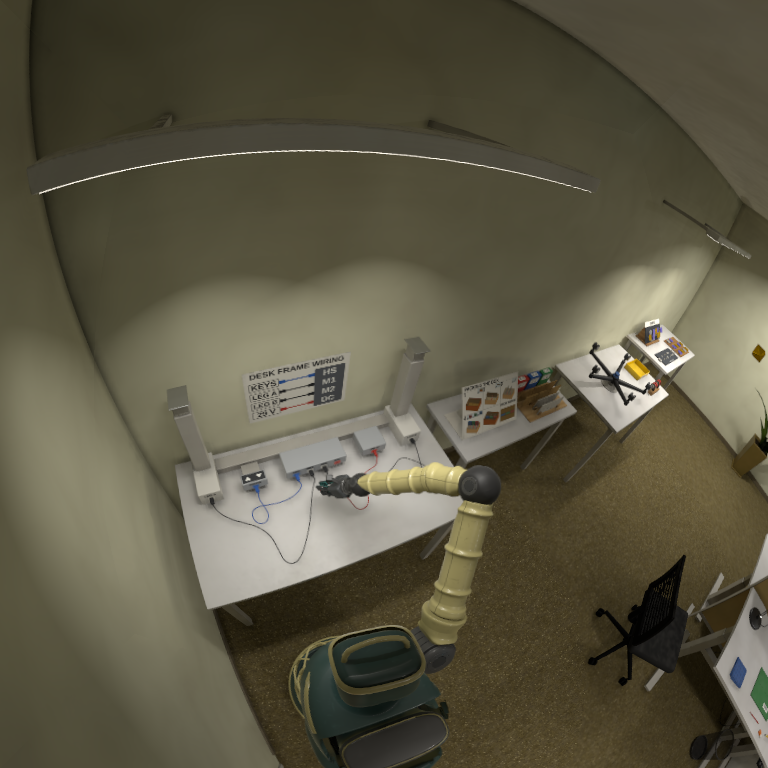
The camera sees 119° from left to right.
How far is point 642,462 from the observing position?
9.937ft

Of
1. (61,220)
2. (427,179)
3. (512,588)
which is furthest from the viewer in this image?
(512,588)

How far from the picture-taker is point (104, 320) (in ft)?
2.978

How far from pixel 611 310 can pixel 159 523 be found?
3.227 meters

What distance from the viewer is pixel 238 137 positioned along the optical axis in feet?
1.217

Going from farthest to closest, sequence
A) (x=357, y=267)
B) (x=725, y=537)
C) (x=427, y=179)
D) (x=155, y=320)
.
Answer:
1. (x=725, y=537)
2. (x=357, y=267)
3. (x=427, y=179)
4. (x=155, y=320)

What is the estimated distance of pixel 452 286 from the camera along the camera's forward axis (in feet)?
5.041

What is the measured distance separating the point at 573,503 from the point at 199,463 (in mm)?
2678

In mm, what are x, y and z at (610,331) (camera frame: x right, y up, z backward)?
(1971, 457, -2779)

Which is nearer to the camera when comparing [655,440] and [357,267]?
[357,267]

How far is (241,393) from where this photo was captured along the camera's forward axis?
141.2cm

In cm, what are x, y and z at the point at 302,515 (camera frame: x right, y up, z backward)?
(-33.8, -54.6, -144.4)

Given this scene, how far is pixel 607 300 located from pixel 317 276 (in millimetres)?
2216

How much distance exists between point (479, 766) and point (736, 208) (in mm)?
5663

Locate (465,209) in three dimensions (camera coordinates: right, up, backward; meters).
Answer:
(0.307, 0.658, -1.265)

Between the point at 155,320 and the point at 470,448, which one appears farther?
the point at 470,448

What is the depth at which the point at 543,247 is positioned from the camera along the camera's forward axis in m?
1.615

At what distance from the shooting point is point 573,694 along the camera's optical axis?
1531 millimetres

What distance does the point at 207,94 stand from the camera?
25.04 inches

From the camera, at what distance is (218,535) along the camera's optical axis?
130.2 centimetres

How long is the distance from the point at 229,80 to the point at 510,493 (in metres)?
2.857

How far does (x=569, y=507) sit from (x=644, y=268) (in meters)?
1.994

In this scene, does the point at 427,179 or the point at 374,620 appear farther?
the point at 374,620
